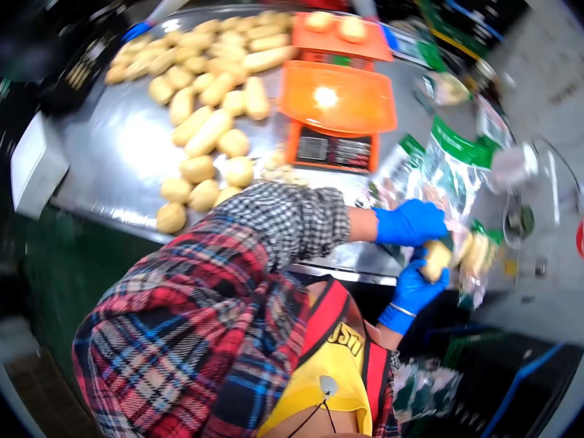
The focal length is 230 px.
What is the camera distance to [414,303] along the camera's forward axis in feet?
1.19

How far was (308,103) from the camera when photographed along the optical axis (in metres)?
0.51

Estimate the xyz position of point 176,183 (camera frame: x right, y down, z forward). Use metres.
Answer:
(-0.306, -0.095, 0.537)

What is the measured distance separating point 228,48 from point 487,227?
1.14 m

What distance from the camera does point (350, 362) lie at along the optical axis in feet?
0.69

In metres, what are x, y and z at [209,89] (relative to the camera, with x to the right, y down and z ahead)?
(-0.254, -0.394, 0.572)

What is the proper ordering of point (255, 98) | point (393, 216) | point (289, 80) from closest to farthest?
point (393, 216), point (289, 80), point (255, 98)

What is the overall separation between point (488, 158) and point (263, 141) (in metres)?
0.62

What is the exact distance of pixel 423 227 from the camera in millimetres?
326

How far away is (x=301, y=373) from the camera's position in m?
0.15

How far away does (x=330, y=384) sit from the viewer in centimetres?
17.1

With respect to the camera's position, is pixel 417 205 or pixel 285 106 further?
pixel 285 106

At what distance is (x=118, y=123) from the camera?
0.60 m

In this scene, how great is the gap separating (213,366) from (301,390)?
0.08 metres

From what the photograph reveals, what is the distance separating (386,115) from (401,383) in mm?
693

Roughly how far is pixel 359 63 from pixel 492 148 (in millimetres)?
618

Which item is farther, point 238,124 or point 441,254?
point 238,124

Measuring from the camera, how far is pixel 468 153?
407 mm

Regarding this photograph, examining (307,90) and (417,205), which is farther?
(307,90)

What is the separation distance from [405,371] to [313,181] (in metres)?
0.57

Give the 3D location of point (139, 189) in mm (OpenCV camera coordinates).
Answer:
(-486, -92, 591)

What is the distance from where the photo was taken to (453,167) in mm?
412

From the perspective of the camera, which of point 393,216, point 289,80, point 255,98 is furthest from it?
point 255,98
